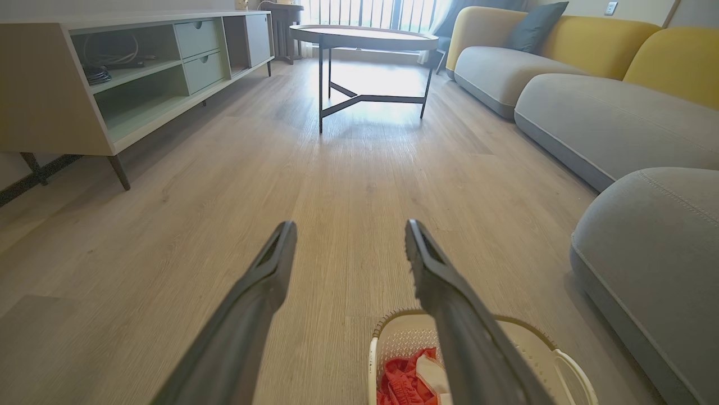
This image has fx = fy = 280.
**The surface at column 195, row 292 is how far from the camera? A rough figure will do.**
65 centimeters

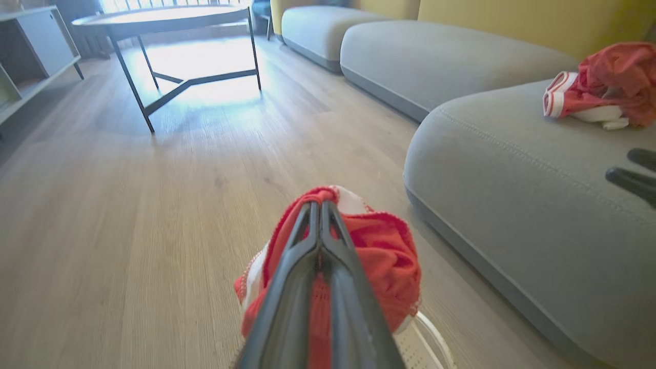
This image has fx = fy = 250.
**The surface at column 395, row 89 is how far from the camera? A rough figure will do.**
123 centimeters

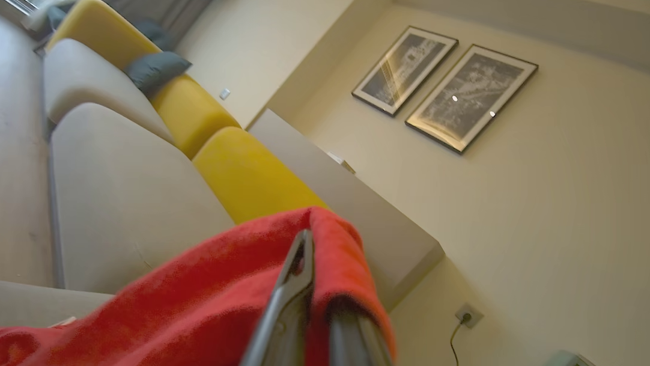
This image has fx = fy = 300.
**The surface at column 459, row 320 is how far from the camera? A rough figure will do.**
117 centimeters

